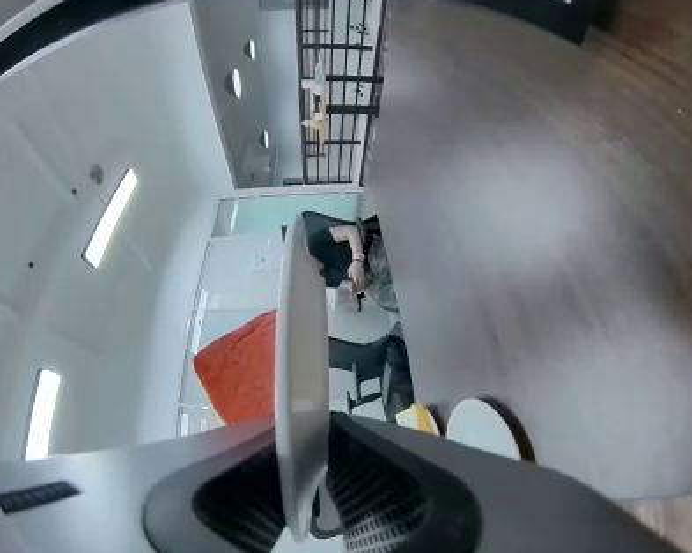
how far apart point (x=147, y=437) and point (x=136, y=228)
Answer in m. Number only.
2.64
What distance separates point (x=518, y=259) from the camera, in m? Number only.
0.24
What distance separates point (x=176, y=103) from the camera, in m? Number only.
2.75
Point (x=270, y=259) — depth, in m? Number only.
3.38
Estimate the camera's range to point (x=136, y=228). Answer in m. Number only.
2.96
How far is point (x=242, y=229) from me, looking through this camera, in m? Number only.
3.68
